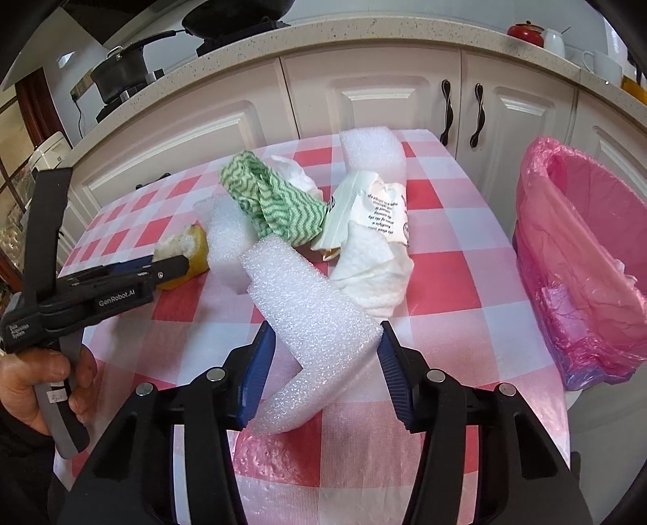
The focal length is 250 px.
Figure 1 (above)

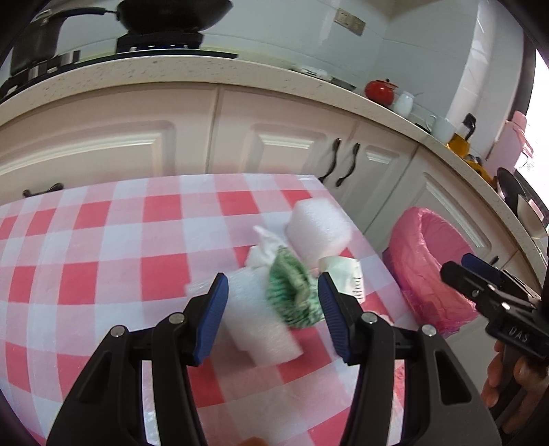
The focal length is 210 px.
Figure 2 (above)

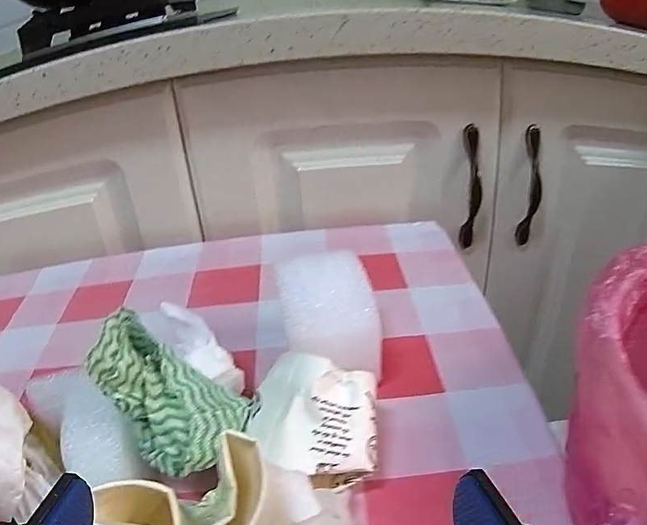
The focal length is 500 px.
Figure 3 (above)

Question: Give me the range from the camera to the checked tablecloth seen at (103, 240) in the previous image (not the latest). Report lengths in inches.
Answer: 7.9 inches

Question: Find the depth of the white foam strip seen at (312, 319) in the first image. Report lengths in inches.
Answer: 4.1 inches

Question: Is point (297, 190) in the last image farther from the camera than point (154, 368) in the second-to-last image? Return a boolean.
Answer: true

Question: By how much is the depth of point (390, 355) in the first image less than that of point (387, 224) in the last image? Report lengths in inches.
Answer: 15.0 inches

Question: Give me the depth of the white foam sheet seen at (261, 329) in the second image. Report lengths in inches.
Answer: 5.7 inches

